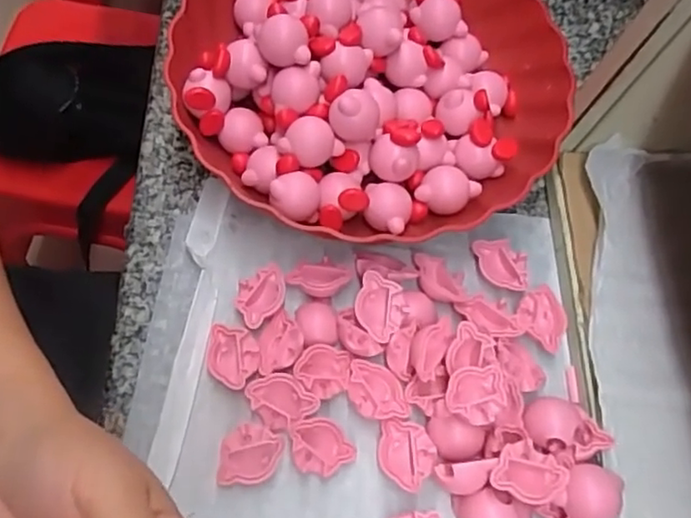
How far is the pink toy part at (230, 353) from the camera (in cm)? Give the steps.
Opposite edges: (228, 326), (228, 389)
Physical size ≈ 3.4 cm
Size in the image = 389 - 326 = 63 px
Focal length ≈ 620 px
Distance = focal length × physical size / size in the image = 620 × 3.4 / 63 = 33.5 cm
